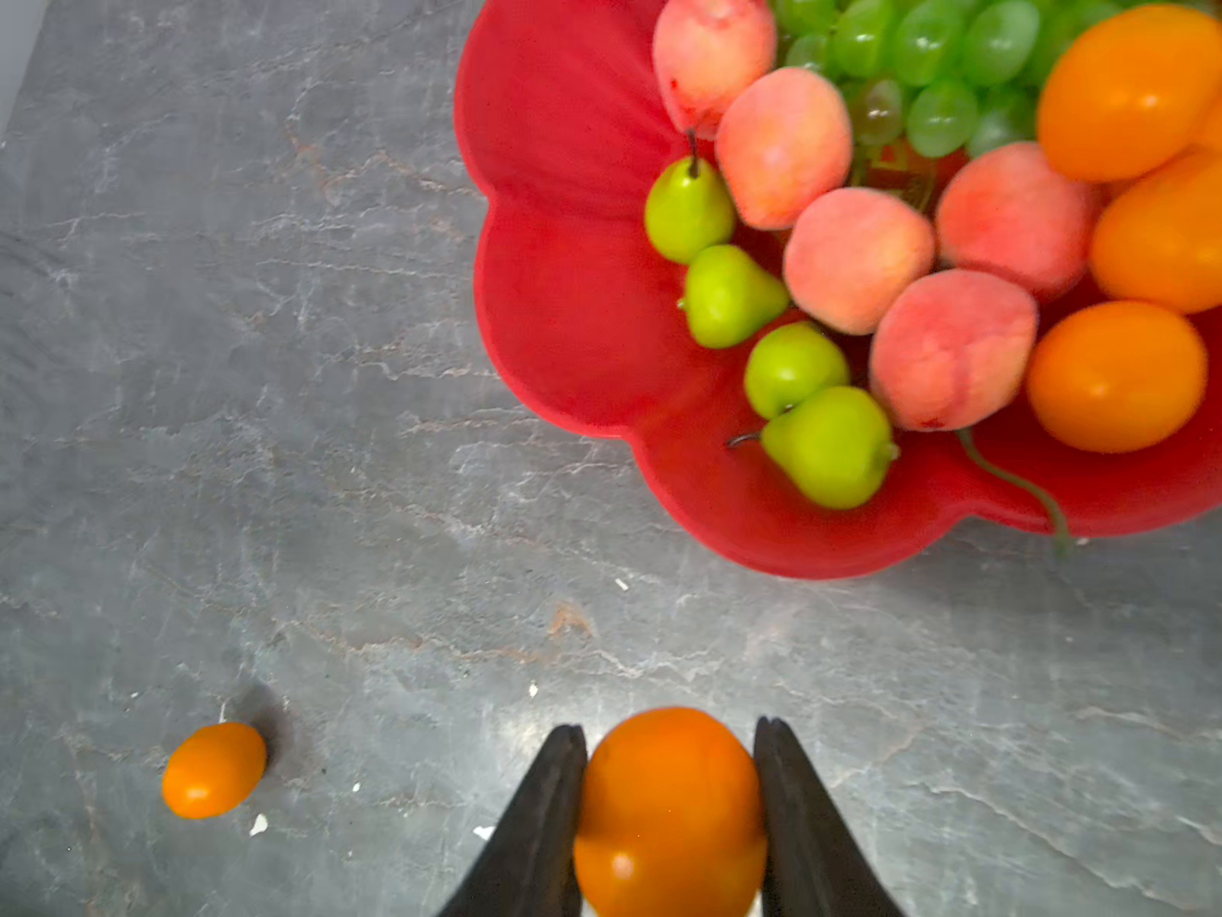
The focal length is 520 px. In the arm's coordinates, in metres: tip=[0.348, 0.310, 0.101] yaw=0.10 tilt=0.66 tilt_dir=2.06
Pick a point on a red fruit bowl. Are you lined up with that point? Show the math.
Red fruit bowl: pixel (568, 138)
Where the gripper would land, going straight down: (671, 750)
Error right in the image: about -0.056 m
Error up in the image: about 0.169 m
Image right, in the arm's axes = (cos(yaw), sin(yaw)) = (cos(0.10), sin(0.10)) = (0.995, 0.100)
Image up, in the arm's axes = (-sin(yaw), cos(yaw)) = (-0.100, 0.995)
Move = error right * image right + error up * image up = -0.056 * (0.995, 0.100) + 0.169 * (-0.100, 0.995) = (-0.073, 0.163) m
New position = tip + move = (0.348, 0.310) + (-0.073, 0.163) = (0.275, 0.473) m
Length of the move = sqrt((-0.073)^2 + 0.163^2) = 0.179 m
Lined up (within 0.02 m)? 0.179 >= 0.02, so no
